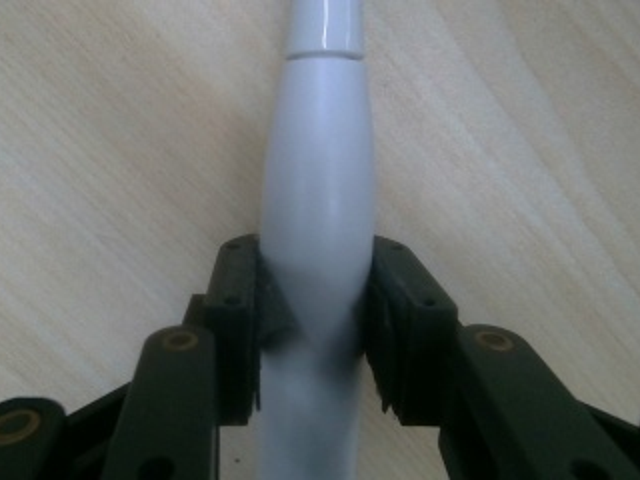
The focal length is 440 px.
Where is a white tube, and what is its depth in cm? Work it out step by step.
Location: (319, 215)
Edges: (260, 239), (370, 240)
Apparent span = sqrt((370 - 260)^2 + (240 - 239)^2) = 110 px
Actual span ≈ 2.2 cm
Depth = focal length * actual span / apparent span = 440 * 2.2 / 110 = 8.8 cm
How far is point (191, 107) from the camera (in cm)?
11.0
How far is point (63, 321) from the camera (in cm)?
12.5
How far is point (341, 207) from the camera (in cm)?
8.2
